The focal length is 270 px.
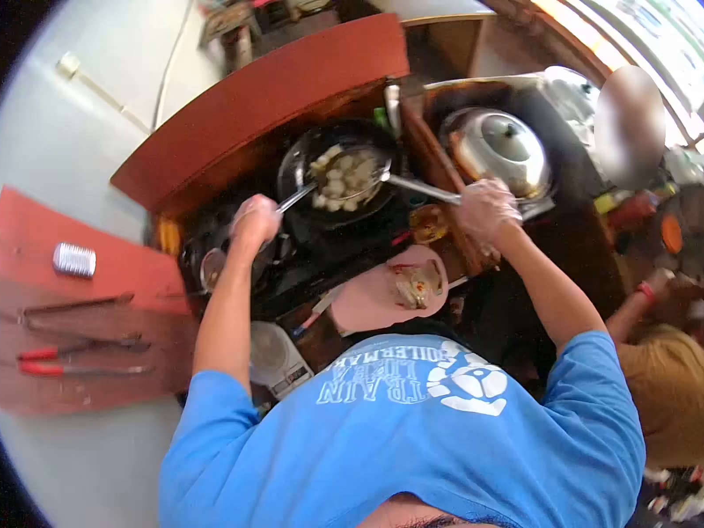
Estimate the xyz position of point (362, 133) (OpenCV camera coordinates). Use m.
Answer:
(0.021, -0.346, 0.658)

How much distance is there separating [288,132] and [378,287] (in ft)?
1.65

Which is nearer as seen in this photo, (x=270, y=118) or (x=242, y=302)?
(x=242, y=302)

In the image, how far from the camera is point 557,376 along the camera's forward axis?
25.2 cm

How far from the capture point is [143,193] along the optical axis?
0.63 m

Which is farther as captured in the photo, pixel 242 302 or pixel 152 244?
pixel 152 244

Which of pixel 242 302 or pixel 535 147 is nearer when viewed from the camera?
pixel 242 302

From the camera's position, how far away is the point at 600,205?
56.5 cm

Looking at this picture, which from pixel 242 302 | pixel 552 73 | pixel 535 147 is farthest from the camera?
pixel 552 73

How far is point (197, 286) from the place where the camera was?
703 millimetres

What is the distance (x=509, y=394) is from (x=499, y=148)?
1.836 ft

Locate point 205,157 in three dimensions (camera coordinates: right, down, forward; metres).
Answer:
(-0.426, -0.305, 0.655)

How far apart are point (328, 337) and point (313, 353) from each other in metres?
0.07

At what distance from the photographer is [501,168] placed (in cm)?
61.3

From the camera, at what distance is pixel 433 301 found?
2.444 feet

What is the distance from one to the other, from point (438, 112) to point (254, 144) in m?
0.50

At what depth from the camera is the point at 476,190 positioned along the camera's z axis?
0.42 metres

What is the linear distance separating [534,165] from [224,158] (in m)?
0.84

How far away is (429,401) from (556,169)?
75.6cm

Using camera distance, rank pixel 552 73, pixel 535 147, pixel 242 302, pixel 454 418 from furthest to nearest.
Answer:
pixel 552 73 → pixel 535 147 → pixel 242 302 → pixel 454 418

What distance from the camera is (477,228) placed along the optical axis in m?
0.43

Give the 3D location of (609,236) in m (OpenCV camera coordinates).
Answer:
(0.806, -0.099, 0.560)

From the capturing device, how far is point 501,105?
558mm
